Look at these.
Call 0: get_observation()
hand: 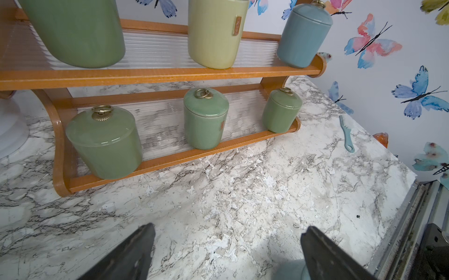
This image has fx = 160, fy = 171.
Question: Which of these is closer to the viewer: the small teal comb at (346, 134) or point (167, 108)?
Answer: Point (167, 108).

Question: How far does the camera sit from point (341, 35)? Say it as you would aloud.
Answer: Sixty centimetres.

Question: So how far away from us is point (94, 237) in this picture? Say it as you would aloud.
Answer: Twenty-two centimetres.

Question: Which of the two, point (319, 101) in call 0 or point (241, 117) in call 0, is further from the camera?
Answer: Point (319, 101) in call 0.

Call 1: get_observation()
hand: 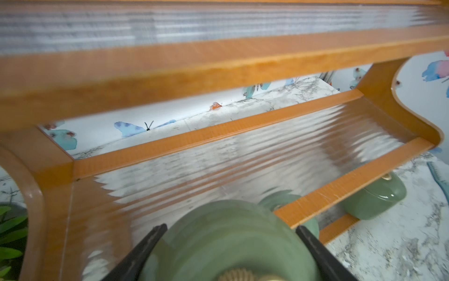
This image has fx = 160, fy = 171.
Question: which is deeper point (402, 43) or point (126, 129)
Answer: Point (126, 129).

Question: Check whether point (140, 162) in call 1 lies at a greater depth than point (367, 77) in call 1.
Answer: No.

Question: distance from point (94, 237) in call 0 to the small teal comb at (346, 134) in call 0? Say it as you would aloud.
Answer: Sixty-six centimetres.

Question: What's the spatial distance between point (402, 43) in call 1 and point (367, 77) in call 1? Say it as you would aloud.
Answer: Twenty-nine centimetres.

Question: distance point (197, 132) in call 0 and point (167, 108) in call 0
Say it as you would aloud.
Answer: Fourteen centimetres.

